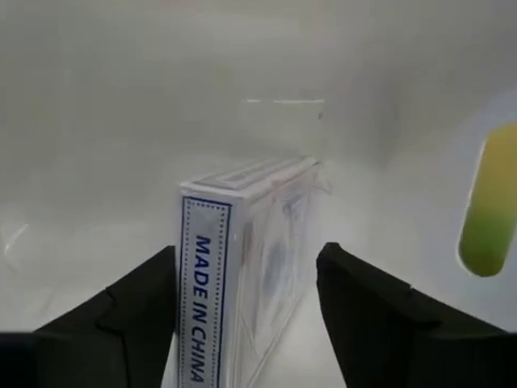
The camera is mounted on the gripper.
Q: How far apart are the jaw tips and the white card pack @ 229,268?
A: 0.027 metres
